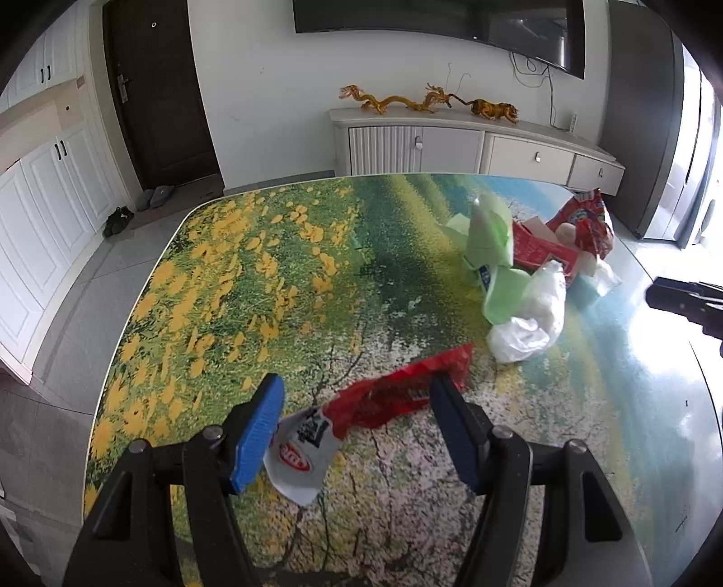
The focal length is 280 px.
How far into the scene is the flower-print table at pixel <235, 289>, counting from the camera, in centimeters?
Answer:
21.2 cm.
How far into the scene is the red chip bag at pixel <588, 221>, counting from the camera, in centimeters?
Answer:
17.1 cm.
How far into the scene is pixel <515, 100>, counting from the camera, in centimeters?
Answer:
100.9 cm.
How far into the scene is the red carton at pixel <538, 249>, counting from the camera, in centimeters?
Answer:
19.2 cm.
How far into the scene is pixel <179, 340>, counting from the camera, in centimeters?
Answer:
18.1 cm.
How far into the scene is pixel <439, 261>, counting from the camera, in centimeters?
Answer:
21.8 cm.
